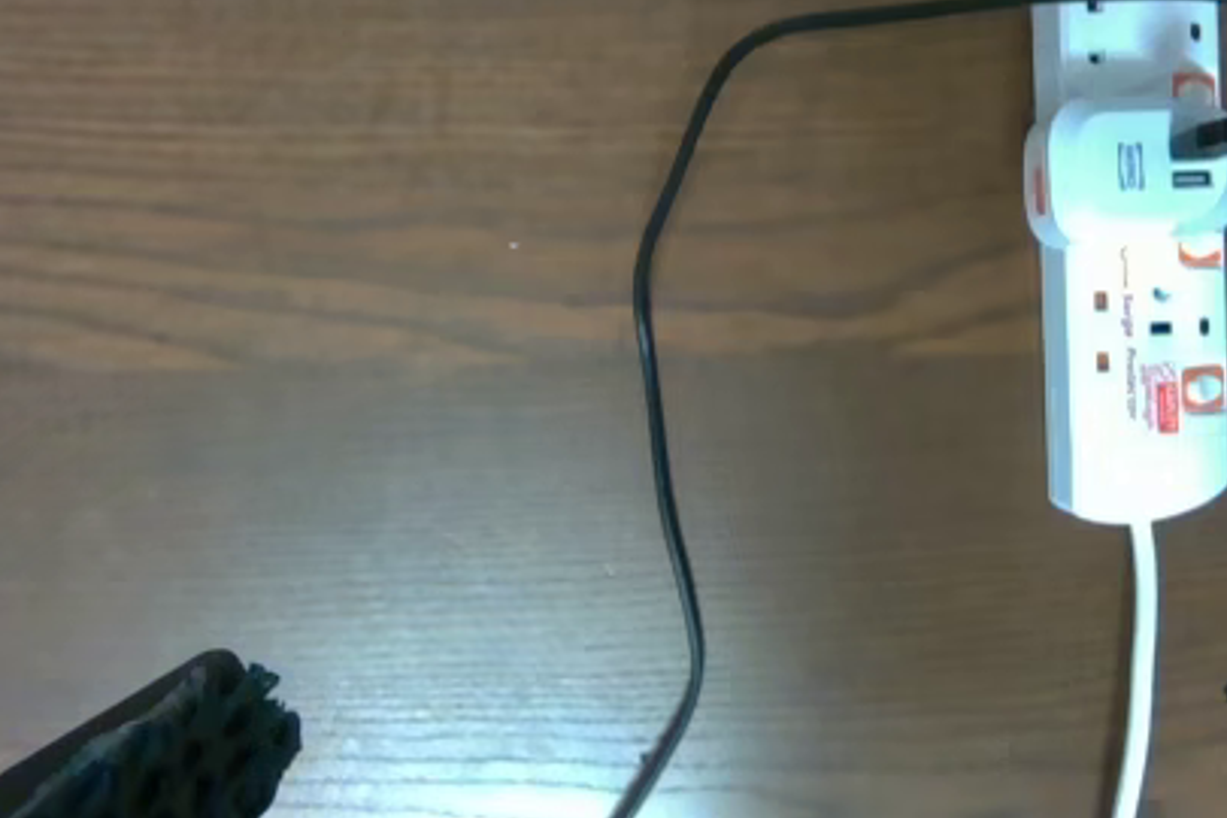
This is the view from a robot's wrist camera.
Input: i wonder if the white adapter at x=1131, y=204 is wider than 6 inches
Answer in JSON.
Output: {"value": false}
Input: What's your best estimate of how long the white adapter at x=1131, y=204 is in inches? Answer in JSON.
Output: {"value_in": 7.4}
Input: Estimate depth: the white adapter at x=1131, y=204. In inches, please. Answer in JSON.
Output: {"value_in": 12.8}
